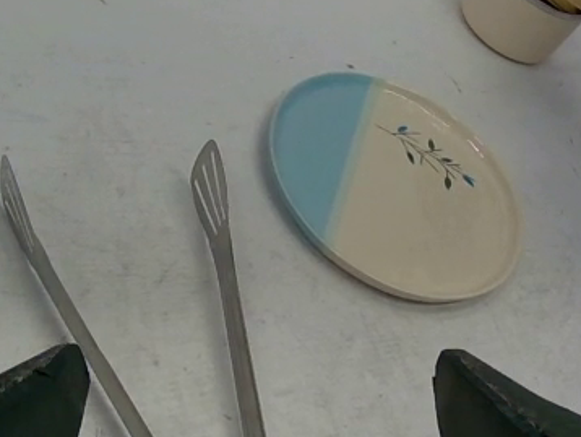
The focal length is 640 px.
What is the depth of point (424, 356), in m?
0.41
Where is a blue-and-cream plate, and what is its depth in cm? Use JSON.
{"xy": [391, 186], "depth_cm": 46.7}
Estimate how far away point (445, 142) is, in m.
0.52
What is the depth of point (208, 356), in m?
0.35
